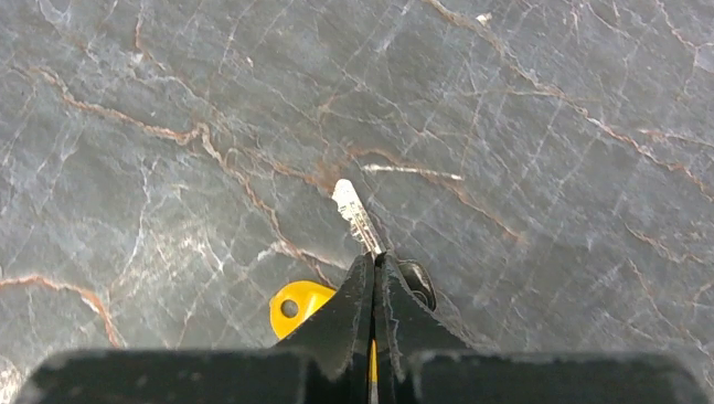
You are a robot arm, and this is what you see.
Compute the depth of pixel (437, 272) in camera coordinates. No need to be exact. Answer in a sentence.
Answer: Along the camera's viewing axis, pixel (437, 272) is 16 cm out.
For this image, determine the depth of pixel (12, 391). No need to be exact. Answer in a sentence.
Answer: The camera is separated from pixel (12, 391) by 16 cm.
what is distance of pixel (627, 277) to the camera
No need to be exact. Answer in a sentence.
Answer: In this image, the depth of pixel (627, 277) is roughly 15 cm.
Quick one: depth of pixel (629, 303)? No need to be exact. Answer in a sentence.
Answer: The estimated depth of pixel (629, 303) from the camera is 15 cm.
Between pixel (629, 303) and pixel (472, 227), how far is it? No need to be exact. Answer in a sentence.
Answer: The estimated distance from pixel (629, 303) to pixel (472, 227) is 6 cm.
